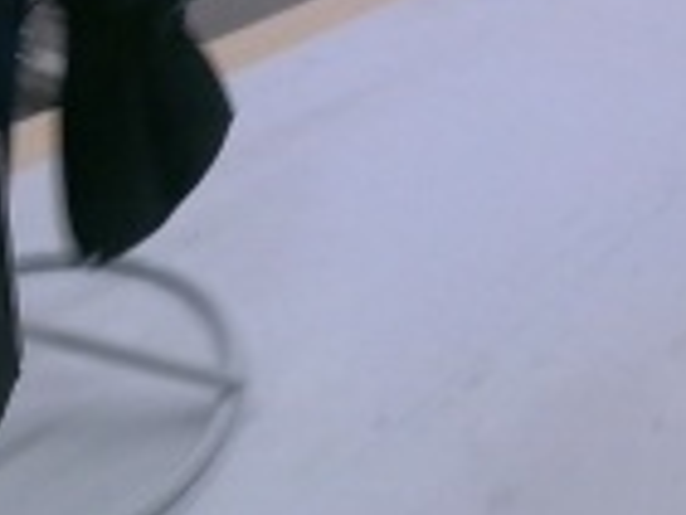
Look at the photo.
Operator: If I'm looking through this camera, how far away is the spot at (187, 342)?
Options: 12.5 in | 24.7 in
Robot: 12.5 in
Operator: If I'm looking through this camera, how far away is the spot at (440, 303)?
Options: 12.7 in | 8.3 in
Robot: 12.7 in
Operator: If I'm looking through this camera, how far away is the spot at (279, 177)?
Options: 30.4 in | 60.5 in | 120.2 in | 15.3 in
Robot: 15.3 in
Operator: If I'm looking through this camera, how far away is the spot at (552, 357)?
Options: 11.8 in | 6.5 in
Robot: 11.8 in
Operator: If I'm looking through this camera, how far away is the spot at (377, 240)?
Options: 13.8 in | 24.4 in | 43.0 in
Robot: 13.8 in
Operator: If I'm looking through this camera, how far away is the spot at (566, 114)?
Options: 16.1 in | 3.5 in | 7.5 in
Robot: 16.1 in
